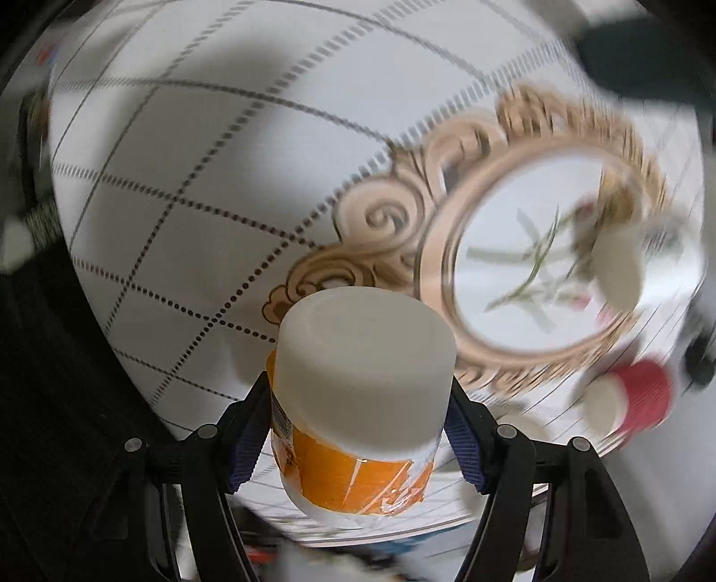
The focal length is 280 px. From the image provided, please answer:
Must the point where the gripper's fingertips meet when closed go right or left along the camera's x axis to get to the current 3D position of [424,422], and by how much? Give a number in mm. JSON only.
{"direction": "right", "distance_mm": 20}

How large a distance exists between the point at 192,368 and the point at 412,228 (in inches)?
5.15

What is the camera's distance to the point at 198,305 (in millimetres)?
113

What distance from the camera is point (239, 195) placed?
0.094 m

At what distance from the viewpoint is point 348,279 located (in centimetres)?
11.3

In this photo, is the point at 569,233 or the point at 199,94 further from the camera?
the point at 569,233

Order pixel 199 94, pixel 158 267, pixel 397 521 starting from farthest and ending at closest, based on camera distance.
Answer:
pixel 397 521 → pixel 158 267 → pixel 199 94

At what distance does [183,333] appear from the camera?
11.9cm

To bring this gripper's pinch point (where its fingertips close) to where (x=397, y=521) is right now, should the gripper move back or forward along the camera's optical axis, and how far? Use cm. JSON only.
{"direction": "forward", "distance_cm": 11.7}

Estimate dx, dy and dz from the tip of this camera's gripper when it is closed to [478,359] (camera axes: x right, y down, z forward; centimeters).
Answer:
(6.5, -0.7, 0.8)

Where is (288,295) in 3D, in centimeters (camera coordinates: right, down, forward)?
(-2.8, -0.4, 11.4)

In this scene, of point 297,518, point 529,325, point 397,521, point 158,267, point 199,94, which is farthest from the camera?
point 397,521

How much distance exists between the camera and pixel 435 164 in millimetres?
93

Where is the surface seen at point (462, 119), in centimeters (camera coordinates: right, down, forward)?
(4.2, -7.2, 8.5)

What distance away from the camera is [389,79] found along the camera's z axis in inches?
3.04

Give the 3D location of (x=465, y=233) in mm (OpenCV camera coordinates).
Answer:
(46, -30, 106)

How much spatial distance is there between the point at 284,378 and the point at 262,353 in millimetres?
48

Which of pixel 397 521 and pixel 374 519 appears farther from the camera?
pixel 397 521

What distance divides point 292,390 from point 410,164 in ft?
0.292

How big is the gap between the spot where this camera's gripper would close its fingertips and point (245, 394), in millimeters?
63

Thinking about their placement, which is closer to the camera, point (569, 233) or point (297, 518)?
point (569, 233)

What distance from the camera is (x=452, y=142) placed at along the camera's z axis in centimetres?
8.9

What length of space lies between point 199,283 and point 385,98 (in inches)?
4.24

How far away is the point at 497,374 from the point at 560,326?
1.96 inches

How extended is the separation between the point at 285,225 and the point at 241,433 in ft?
0.248

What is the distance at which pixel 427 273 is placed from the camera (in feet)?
0.371

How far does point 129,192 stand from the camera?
8.5cm
